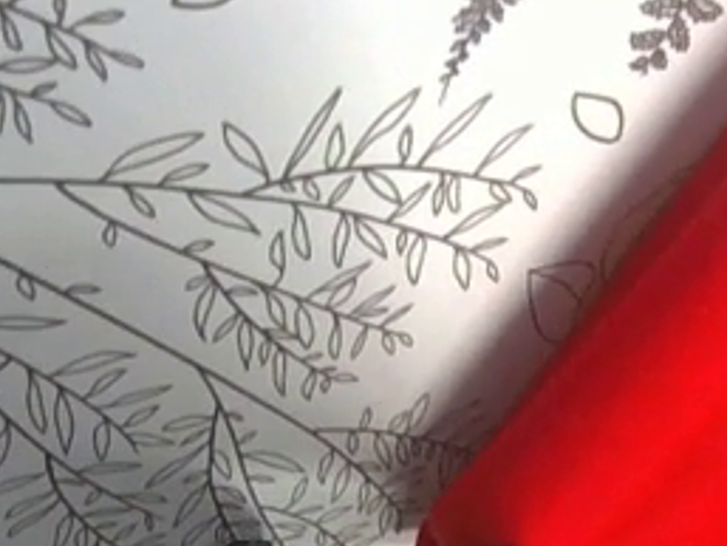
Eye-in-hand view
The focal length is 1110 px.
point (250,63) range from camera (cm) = 10.0
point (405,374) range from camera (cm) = 13.6
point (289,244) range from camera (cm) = 11.5
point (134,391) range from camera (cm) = 12.0
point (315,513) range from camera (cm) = 14.8
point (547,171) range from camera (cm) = 12.3
